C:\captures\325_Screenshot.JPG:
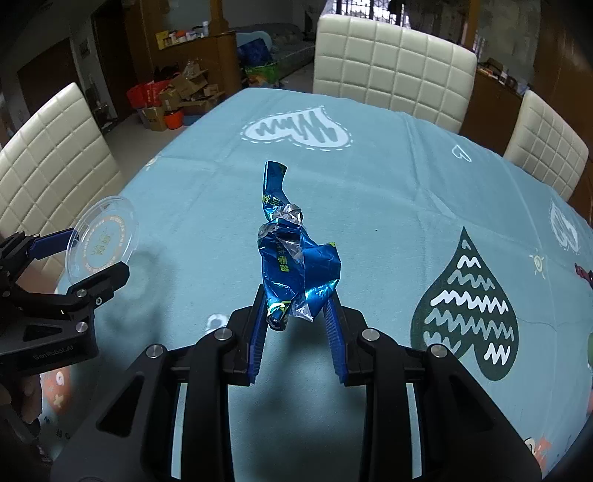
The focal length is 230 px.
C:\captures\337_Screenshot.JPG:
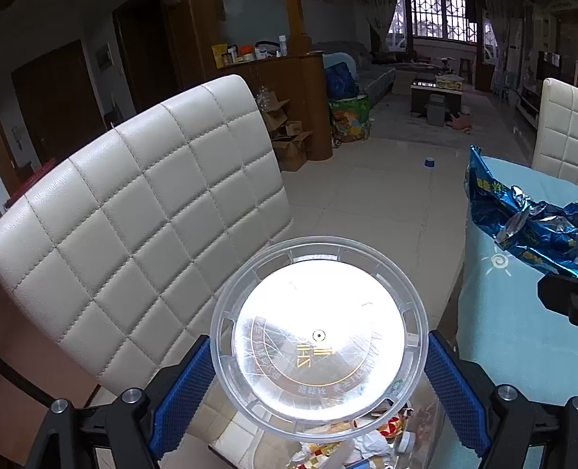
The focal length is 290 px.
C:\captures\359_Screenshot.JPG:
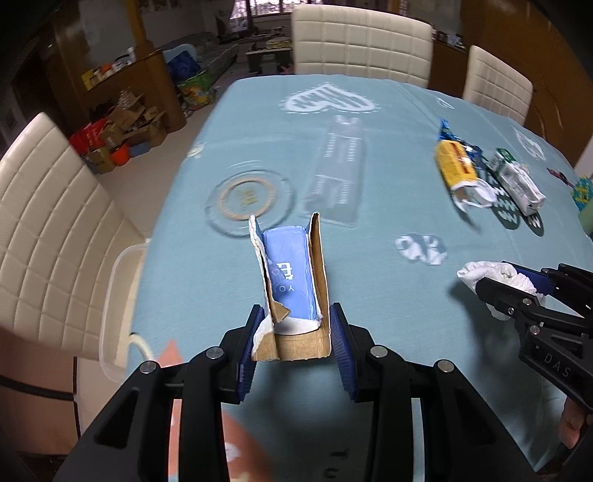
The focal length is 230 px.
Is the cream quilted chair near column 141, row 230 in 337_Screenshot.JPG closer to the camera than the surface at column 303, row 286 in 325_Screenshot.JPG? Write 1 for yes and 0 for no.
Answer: 0
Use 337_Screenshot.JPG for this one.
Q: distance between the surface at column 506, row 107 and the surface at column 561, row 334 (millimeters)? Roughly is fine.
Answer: 4981
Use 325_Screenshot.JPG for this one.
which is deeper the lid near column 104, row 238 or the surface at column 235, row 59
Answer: surface at column 235, row 59
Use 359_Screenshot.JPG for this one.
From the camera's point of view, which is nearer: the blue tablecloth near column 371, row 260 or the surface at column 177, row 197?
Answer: blue tablecloth near column 371, row 260
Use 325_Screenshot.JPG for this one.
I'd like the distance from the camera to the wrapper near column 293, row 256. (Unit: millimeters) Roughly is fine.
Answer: 110
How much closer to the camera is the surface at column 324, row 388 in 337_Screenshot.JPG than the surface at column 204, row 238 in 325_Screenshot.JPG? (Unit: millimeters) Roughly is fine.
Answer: 109
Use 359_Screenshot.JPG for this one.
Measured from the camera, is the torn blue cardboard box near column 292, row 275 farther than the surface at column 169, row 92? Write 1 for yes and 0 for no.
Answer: 0
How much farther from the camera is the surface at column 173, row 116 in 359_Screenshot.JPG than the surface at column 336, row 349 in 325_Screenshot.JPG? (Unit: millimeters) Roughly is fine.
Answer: 1574
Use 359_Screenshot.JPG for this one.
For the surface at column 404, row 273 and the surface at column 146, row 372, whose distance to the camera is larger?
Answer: surface at column 404, row 273
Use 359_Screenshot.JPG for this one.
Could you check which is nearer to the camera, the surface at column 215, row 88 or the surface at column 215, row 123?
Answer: surface at column 215, row 123
